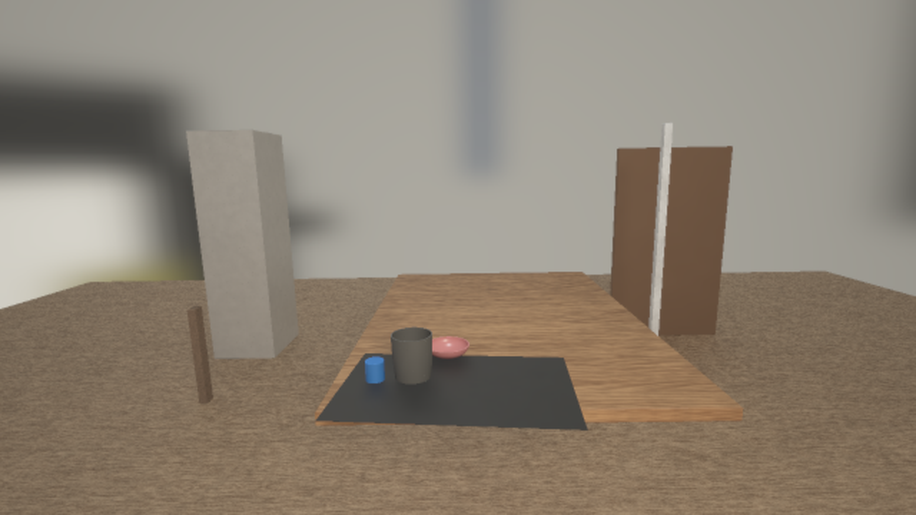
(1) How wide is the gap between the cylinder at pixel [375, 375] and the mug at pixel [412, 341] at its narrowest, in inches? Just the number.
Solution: 0.7
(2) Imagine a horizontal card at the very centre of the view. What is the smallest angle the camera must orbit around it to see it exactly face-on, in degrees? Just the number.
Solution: 79
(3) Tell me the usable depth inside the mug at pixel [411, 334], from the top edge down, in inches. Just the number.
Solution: 3.5
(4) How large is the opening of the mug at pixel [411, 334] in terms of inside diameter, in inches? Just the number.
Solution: 3.3
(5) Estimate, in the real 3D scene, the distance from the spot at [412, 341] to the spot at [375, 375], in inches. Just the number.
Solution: 4.5
